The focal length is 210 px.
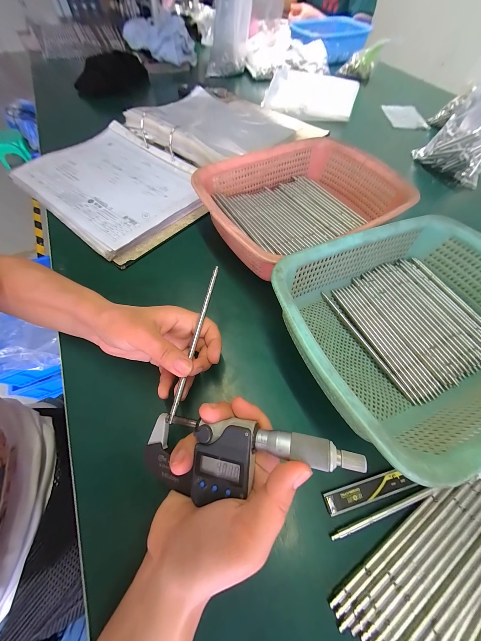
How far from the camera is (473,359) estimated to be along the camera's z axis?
0.811 feet

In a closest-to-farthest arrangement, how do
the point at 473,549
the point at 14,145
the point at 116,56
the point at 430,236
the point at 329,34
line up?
the point at 473,549 → the point at 430,236 → the point at 116,56 → the point at 329,34 → the point at 14,145

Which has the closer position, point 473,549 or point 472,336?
point 473,549

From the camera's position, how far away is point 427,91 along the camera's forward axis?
0.569 m

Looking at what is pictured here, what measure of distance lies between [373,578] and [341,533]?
0.032 meters

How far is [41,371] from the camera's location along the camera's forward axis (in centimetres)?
69.1

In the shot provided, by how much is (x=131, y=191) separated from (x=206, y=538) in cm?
46.3

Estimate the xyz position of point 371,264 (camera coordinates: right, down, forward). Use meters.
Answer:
(0.187, -0.080, 0.304)

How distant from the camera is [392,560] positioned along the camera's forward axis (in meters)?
0.172

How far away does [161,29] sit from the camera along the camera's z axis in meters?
0.595

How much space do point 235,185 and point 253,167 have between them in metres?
0.041

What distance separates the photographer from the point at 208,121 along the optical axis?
49.0 centimetres

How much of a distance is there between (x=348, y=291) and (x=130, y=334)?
0.914 ft

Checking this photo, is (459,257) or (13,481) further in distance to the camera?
(459,257)

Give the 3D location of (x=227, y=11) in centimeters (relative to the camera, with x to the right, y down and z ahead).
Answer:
(-3.5, -86.1, 59.1)

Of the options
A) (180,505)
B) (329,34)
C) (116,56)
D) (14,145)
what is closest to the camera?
(180,505)

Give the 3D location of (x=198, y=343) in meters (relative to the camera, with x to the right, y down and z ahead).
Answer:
(-0.044, 0.024, 0.225)

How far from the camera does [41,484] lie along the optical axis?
24.5 centimetres

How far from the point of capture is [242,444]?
0.142 metres

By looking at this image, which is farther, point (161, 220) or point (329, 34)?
point (329, 34)

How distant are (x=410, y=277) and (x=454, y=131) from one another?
39.5cm

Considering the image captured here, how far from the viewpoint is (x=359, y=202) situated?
1.262 ft

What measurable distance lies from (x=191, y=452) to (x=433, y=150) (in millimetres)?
706
